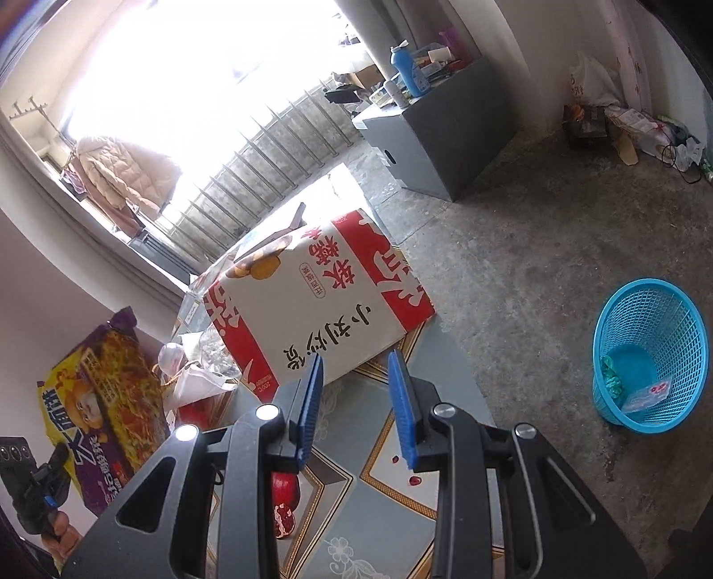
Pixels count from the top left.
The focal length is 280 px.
**camera to pixel (x=420, y=495) distance pls**
13.2 cm.

**I'm trying to figure out if pixel (x=406, y=305) or the grey cabinet is closer to the camera. Which? Write "n/a" for anything that's not in the picture.**
Pixel (x=406, y=305).

